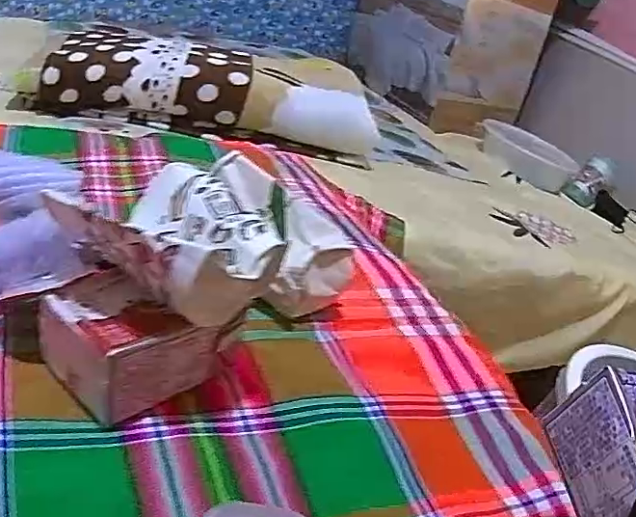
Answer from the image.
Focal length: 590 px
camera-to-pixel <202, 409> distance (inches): 9.0
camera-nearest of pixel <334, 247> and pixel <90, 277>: pixel <90, 277>
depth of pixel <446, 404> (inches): 11.2
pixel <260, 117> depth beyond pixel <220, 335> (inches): 22.2
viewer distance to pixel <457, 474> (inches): 9.7
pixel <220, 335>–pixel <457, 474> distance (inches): 4.8
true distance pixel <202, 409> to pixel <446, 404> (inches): 4.9
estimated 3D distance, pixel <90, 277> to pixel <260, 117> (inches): 23.6
